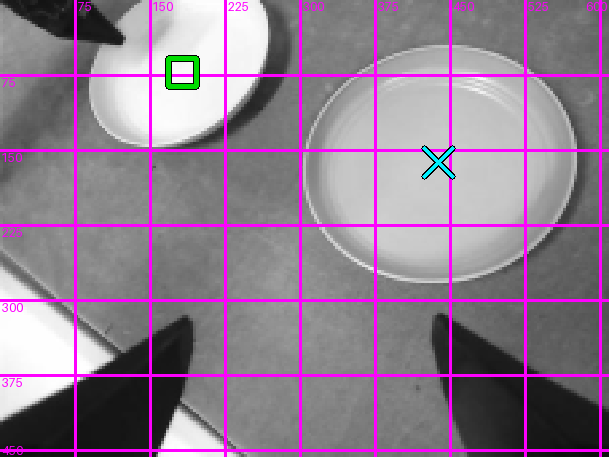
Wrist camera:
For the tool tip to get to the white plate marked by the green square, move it 13.4 centimetres to the left, 6.1 centimetres up and 36.7 centimetres forward.
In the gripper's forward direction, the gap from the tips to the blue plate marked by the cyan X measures 23.8 centimetres.
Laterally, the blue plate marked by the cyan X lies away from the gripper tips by 10.1 centimetres to the right.
